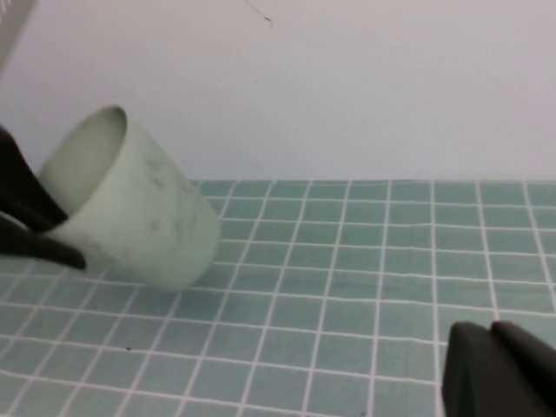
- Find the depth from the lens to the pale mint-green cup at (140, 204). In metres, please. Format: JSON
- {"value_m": 0.288}
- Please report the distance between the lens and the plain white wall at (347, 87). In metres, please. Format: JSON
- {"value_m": 0.577}
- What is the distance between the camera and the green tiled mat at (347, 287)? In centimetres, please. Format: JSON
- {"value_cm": 50.0}
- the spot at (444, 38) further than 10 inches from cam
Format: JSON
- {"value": true}
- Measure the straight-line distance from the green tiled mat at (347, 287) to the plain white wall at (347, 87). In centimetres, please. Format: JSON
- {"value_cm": 22.4}
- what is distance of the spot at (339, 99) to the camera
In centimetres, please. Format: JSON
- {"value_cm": 58.8}
